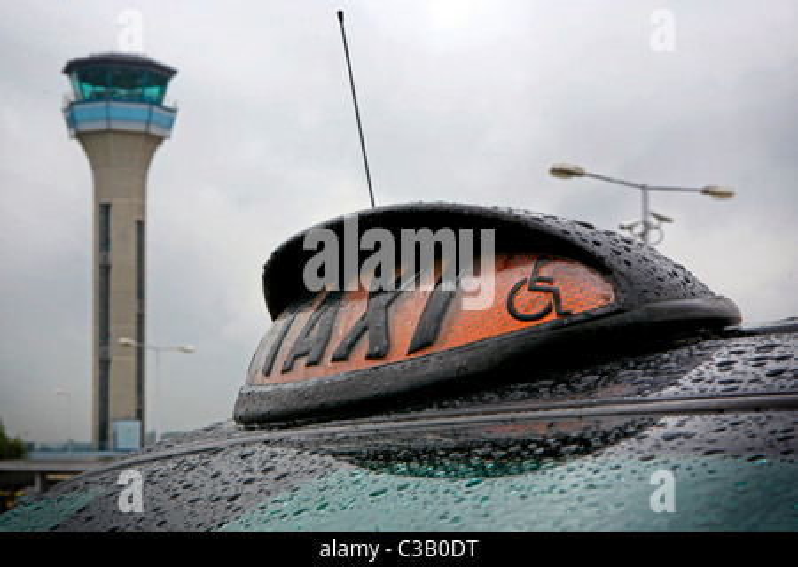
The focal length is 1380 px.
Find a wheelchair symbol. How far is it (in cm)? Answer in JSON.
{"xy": [538, 287], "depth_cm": 120.8}
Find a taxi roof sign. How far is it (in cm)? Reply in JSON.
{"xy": [440, 321], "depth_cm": 124.2}
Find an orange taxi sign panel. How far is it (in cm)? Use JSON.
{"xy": [421, 318], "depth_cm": 125.4}
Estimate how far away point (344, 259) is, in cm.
138.9
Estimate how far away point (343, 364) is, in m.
1.301
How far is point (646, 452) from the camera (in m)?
1.011
